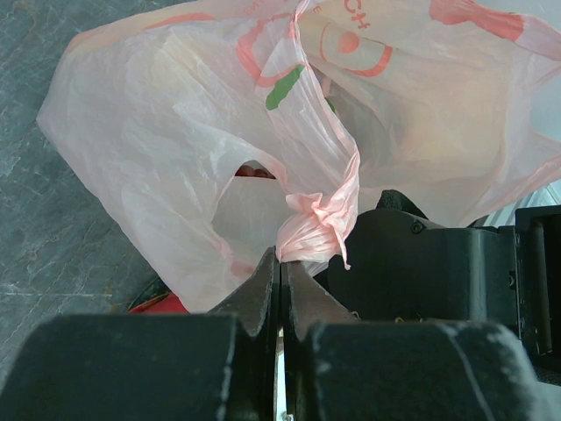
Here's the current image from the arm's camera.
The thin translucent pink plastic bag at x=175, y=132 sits 255 mm from the camera.
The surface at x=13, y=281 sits 299 mm from the camera.
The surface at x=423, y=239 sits 138 mm from the camera.
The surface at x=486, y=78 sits 302 mm from the camera.
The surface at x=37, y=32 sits 331 mm from the camera.
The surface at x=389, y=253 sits 147 mm from the camera.
